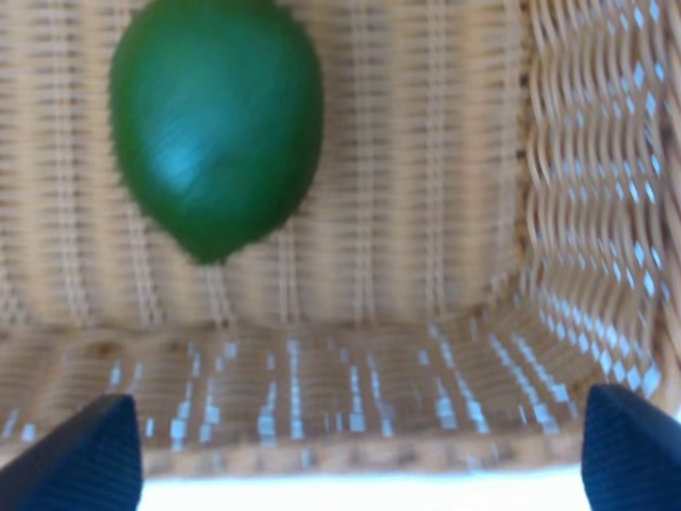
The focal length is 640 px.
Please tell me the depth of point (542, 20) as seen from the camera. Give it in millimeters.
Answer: 225 mm
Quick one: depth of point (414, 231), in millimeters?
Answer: 238 mm
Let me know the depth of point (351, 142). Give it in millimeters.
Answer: 232 mm
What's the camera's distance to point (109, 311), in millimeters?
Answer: 239 mm
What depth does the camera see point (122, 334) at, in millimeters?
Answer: 237 mm
